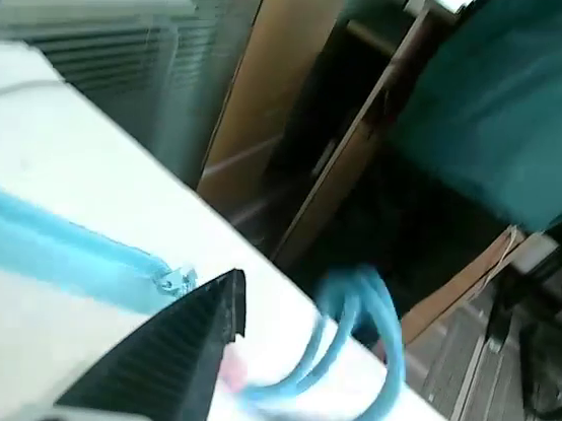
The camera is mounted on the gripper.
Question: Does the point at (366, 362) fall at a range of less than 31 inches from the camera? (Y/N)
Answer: Y.

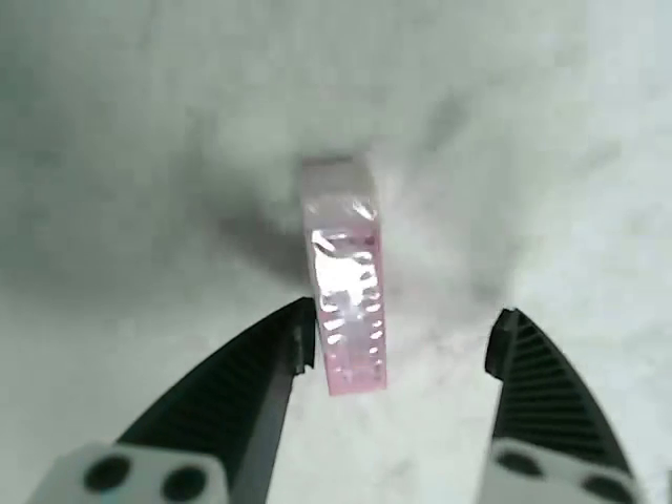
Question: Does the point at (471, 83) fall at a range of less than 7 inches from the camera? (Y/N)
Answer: Y.

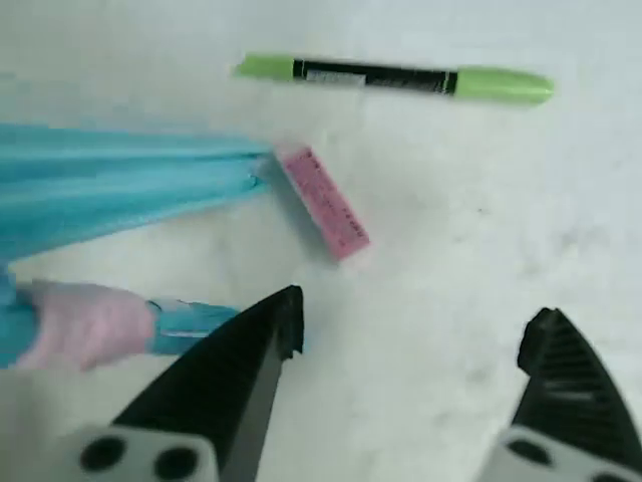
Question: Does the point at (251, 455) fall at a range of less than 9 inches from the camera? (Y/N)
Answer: Y.

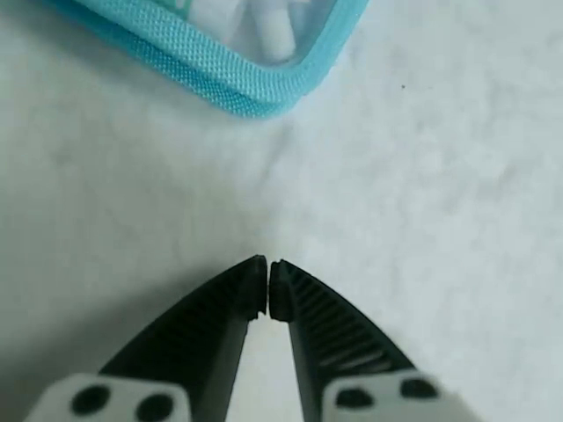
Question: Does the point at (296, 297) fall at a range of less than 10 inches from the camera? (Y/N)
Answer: Y.

